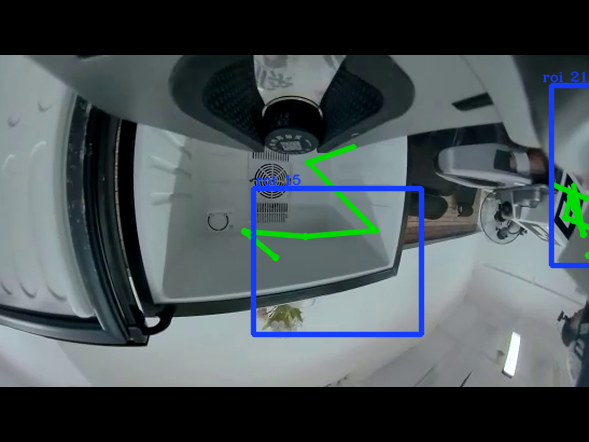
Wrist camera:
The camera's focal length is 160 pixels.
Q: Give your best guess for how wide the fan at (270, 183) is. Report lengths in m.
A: Approximately 0.080 m.
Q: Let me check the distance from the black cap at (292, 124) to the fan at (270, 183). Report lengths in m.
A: I get 0.294 m.
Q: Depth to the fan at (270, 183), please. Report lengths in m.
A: I'd say 0.368 m.
